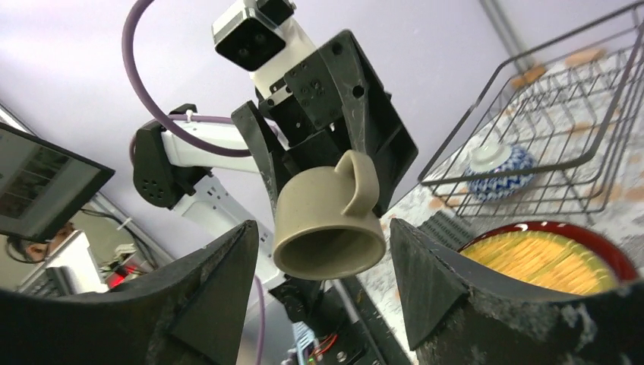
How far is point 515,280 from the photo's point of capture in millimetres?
79

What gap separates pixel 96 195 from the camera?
0.705 meters

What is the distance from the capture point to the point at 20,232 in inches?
24.82

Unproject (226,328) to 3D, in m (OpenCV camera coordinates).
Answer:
(-0.031, 0.045, 0.104)

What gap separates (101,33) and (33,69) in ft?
0.500

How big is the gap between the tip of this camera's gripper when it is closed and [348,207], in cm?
2.4

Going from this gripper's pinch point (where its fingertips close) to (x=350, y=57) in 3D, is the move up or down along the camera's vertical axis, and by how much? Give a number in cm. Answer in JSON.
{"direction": "up", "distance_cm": 10.2}

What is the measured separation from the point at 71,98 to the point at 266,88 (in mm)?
650

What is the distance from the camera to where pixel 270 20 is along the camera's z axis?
0.760 feet

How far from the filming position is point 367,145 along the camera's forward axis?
20.3cm

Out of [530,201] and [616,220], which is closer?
[616,220]

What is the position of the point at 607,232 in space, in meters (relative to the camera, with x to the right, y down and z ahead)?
(0.333, 0.054, 0.382)

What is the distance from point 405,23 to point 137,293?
2.874 feet

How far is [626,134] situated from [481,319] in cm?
59.5

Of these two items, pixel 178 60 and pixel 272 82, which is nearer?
pixel 272 82

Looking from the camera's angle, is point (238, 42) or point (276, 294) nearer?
point (238, 42)

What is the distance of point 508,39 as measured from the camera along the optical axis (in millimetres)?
842

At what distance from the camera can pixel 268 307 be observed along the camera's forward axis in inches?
31.54

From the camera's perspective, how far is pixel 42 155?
0.587 m

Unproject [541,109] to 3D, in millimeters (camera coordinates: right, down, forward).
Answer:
(454, -162, 684)

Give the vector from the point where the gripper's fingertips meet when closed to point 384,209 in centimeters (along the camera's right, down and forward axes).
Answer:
(3.5, -0.5, 3.8)

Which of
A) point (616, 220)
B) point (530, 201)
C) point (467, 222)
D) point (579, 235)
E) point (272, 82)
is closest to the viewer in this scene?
point (272, 82)

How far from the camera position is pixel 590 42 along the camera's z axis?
705 mm

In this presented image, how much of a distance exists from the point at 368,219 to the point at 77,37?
0.792 meters

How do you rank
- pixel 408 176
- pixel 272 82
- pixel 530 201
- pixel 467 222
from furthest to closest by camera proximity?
1. pixel 408 176
2. pixel 467 222
3. pixel 530 201
4. pixel 272 82

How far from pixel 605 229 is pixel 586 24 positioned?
0.532m

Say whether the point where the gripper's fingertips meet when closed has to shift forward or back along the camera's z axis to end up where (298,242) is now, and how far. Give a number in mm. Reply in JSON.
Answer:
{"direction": "forward", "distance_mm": 53}
